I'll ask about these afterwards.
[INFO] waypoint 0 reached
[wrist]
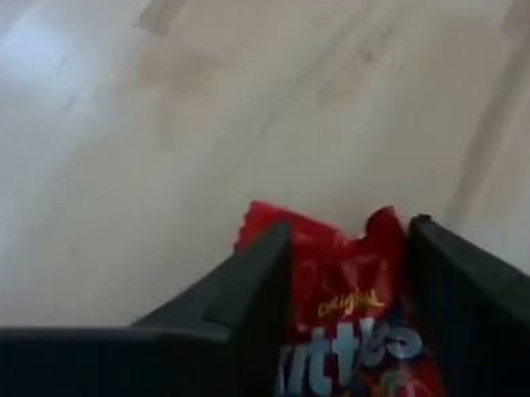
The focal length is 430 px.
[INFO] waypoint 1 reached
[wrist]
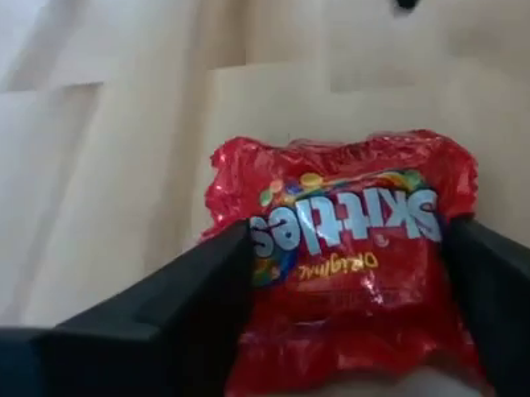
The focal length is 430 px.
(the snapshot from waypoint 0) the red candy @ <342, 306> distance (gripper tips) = 1.9cm
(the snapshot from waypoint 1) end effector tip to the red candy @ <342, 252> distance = 1.0cm
